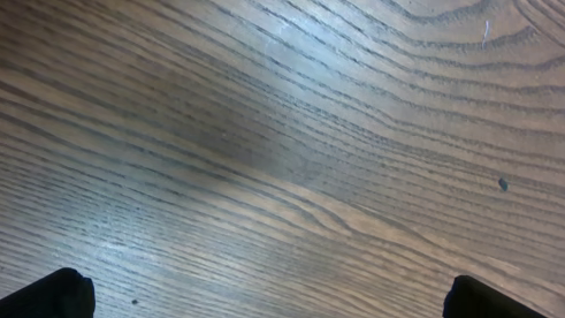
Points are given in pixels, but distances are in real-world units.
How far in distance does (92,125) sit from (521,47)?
0.215 meters

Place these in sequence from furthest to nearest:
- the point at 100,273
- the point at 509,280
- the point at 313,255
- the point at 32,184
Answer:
the point at 509,280, the point at 313,255, the point at 100,273, the point at 32,184

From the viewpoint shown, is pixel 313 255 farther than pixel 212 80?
Yes

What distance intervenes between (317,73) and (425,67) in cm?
5.6

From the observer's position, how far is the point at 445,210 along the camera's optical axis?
0.221 meters

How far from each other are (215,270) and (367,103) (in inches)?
4.73

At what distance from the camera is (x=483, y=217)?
22.9cm

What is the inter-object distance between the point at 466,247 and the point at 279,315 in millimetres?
123

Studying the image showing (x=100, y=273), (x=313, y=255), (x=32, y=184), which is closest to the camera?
(x=32, y=184)

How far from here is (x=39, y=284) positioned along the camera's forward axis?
0.262 feet

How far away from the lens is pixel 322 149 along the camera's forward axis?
19.2 cm

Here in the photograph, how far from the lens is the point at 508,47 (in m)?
0.194

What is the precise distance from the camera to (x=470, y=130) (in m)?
0.206

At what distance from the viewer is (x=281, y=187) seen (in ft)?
0.639

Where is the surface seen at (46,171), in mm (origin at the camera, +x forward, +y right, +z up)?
(167, -109, -6)

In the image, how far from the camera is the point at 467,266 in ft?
0.790

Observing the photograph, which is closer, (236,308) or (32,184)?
(32,184)

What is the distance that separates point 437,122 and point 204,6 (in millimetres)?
131

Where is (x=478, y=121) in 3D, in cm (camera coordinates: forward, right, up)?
(20.5, 10.5, 2.0)

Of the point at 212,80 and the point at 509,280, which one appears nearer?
the point at 212,80

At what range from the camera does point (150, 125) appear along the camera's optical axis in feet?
0.557

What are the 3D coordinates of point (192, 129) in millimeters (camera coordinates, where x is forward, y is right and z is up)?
(175, -42, 14)

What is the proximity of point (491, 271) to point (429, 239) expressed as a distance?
0.058 meters
